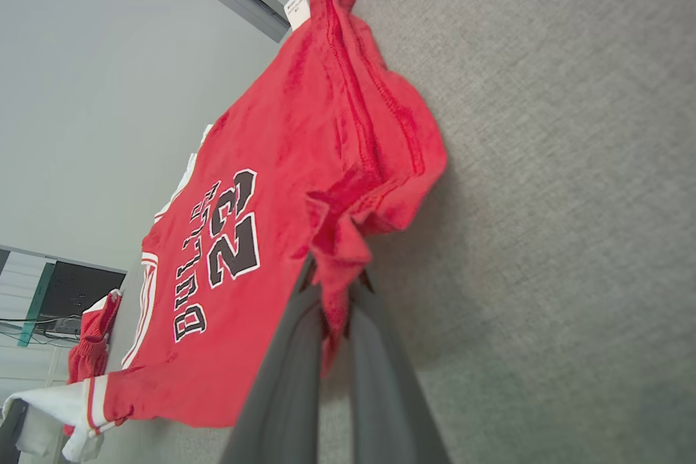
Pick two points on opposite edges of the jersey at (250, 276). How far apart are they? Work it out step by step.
True size ≈ 27.6 cm
Endpoints: (167, 418), (380, 56)
Apparent size = √((380 - 167)² + (418 - 56)²) = 420 px
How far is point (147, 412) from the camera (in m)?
0.238
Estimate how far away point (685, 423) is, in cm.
7.5
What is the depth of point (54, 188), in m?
0.817
